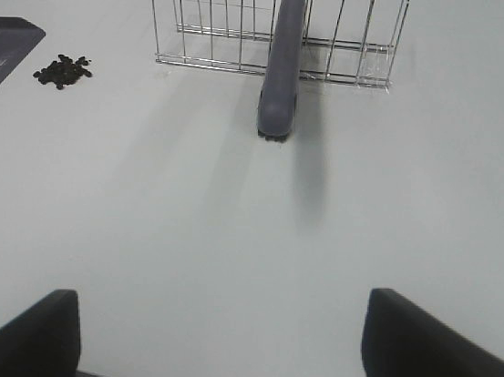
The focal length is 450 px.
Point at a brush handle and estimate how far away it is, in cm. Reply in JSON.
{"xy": [281, 83], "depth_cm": 45.7}
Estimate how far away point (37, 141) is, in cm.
50.1
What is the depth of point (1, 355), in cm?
8.1
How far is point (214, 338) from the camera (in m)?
0.355
